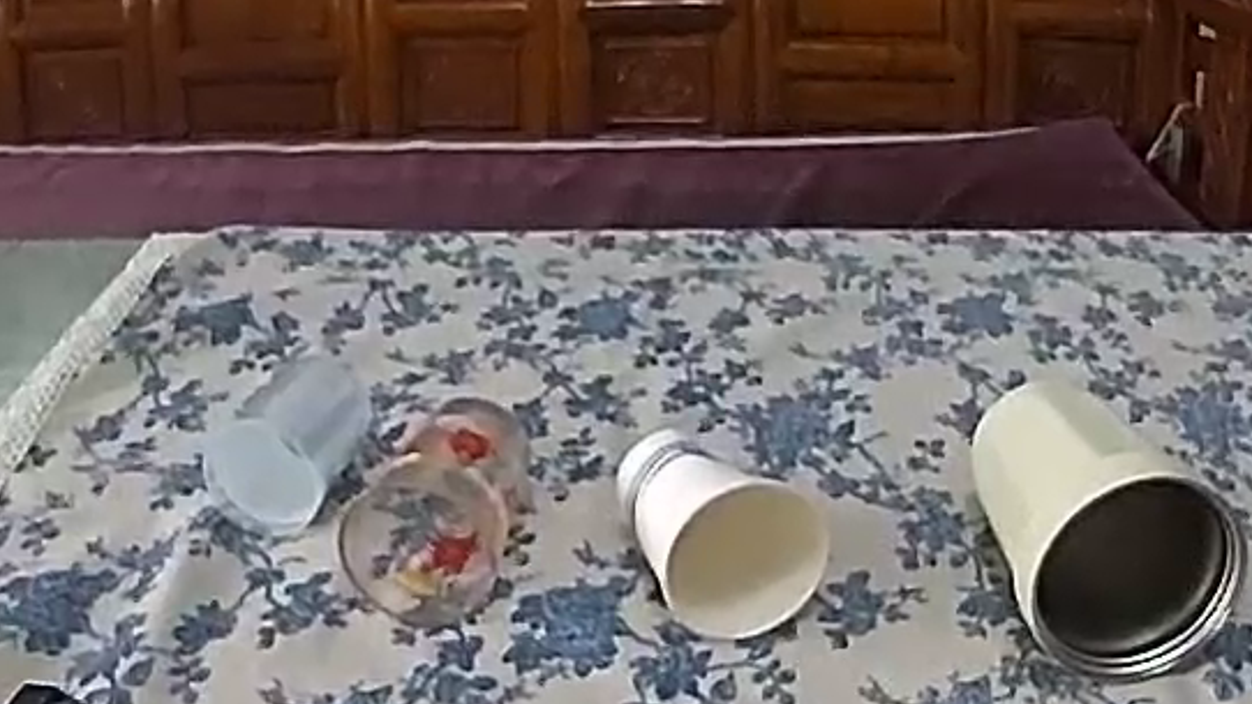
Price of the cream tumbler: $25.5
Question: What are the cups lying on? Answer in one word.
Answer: Cloth

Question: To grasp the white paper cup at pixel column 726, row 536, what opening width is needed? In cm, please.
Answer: About 9.0 cm

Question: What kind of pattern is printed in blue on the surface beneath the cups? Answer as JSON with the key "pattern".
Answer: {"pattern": "floral"}

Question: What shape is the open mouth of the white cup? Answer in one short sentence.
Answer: The mouth of the white cup is round.

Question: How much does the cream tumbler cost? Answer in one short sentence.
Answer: The cream tumbler costs $25.5.

